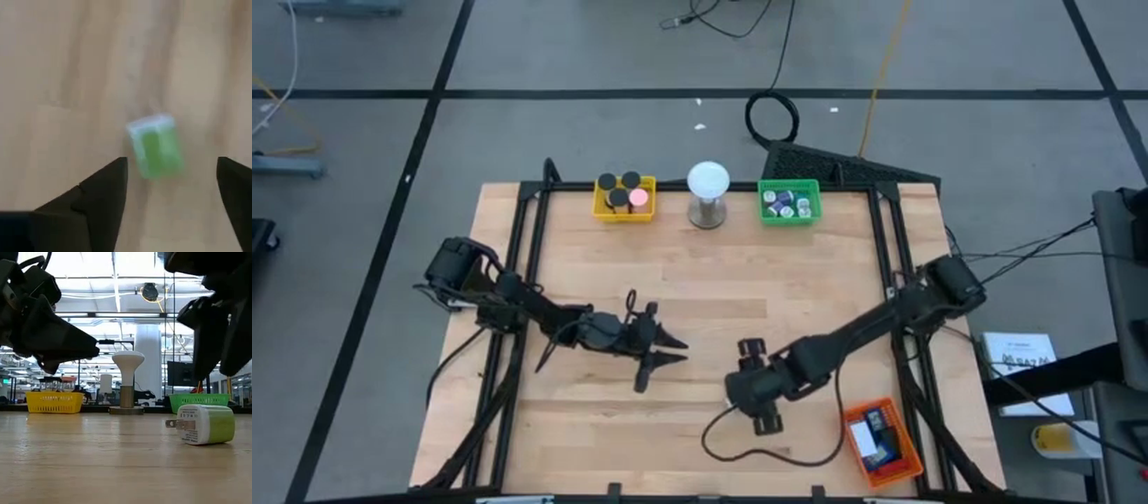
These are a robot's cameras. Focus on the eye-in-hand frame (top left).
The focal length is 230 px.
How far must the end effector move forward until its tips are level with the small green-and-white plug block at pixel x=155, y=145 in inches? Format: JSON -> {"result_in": 1.1}
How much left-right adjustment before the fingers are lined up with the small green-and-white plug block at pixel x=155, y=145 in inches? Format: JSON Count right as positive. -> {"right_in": -0.3}
